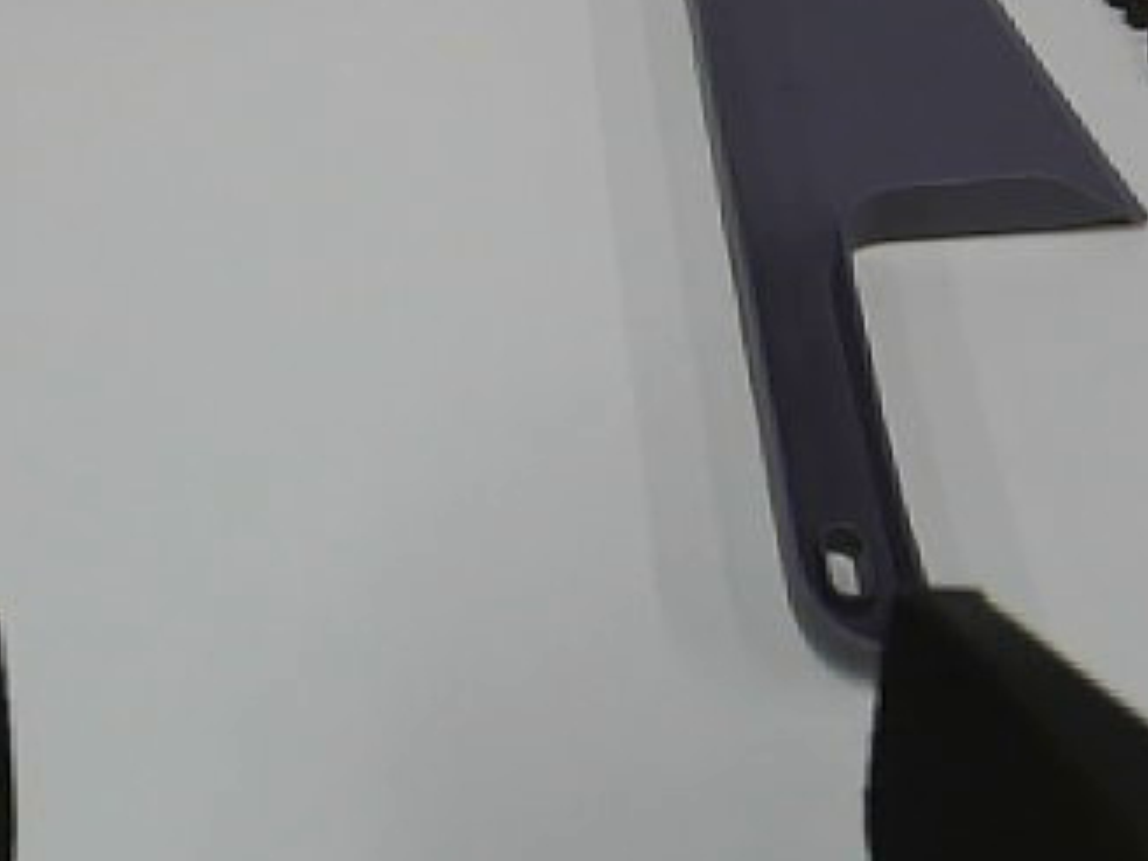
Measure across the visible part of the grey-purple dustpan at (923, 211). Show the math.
Real size: about 11.2 cm
Edges: (730, 245), (1120, 178)
Size in the image = sqrt((1120 - 730)^2 + (245 - 178)^2) = 396 px
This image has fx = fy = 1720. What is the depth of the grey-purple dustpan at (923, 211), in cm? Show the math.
Depth = focal length * real size / size in the image = 1720 * 11.2 / 396 = 48.6 cm
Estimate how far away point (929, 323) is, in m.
0.456
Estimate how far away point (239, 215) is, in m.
0.496
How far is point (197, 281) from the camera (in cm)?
48.1
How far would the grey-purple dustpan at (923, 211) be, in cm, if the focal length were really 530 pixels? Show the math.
Depth = focal length * real size / size in the image = 530 * 11.2 / 396 = 15.0 cm
